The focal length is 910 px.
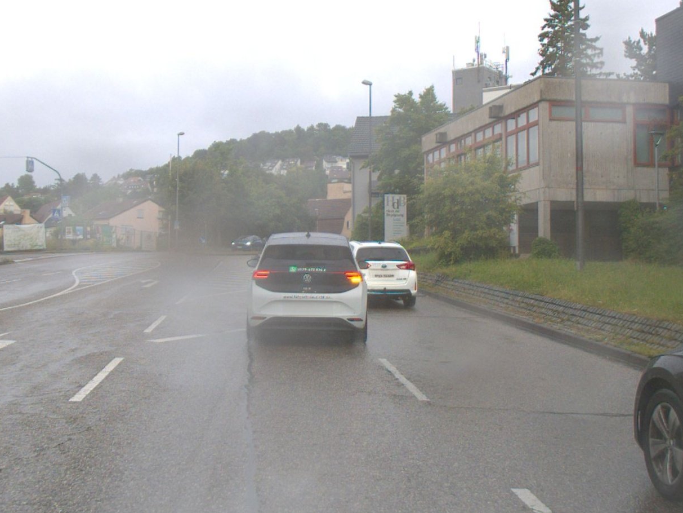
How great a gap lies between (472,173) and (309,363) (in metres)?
17.1

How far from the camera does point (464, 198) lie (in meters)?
27.6

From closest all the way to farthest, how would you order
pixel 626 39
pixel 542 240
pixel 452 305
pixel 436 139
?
pixel 452 305, pixel 542 240, pixel 436 139, pixel 626 39

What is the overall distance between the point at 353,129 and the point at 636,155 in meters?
38.1

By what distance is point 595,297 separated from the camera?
15833mm

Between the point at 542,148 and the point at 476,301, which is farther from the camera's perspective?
the point at 542,148

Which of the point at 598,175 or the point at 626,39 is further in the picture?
the point at 626,39

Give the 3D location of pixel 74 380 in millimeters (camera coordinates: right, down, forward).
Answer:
(-2800, 1240, 9432)

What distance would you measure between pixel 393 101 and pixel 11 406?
51.5m

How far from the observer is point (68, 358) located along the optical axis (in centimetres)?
1121

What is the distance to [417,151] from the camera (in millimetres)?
54816

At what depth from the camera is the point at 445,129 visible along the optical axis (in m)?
49.3

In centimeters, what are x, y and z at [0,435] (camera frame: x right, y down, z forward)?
(-258, 129, 680)

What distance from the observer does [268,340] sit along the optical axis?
42.6ft

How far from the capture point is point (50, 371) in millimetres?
10155

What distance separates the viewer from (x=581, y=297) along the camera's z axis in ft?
53.8

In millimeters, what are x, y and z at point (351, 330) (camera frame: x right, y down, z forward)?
(127, 952, 12462)

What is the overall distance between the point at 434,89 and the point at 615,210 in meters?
18.4

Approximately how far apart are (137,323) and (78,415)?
8.11m

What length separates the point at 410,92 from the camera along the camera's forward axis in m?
58.2

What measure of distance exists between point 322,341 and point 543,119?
1081 inches

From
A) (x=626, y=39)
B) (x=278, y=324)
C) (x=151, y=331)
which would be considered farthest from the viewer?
(x=626, y=39)

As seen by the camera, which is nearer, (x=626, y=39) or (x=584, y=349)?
(x=584, y=349)
